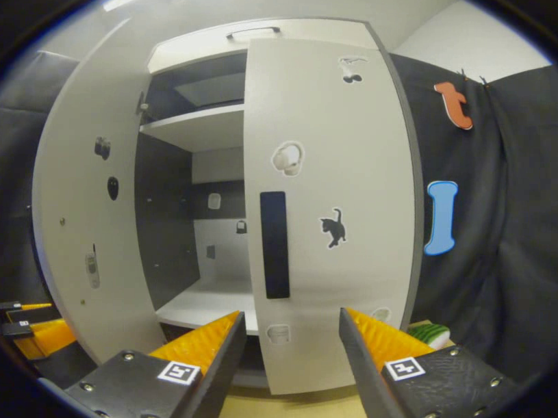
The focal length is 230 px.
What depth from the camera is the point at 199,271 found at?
2.155ft

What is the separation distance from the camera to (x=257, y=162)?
12.15 inches

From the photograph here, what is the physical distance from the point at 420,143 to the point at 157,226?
828mm

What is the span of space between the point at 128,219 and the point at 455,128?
3.424 ft

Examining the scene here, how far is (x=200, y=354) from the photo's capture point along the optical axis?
0.082 meters

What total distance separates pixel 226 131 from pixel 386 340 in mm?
502

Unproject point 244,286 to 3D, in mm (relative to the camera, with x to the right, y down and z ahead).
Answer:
(-104, 253, 591)

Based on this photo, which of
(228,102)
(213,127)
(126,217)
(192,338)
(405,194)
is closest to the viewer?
(192,338)

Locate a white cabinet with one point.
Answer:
(199, 46)

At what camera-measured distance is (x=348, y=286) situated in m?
0.300

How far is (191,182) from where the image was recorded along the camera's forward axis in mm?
637

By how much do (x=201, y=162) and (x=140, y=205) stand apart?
0.947ft

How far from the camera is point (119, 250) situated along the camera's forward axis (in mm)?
311

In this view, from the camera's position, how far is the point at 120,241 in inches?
12.55

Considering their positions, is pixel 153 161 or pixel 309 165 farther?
pixel 153 161

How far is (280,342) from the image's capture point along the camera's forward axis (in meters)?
0.308

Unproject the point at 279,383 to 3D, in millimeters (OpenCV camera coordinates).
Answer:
(-5, 405, 311)
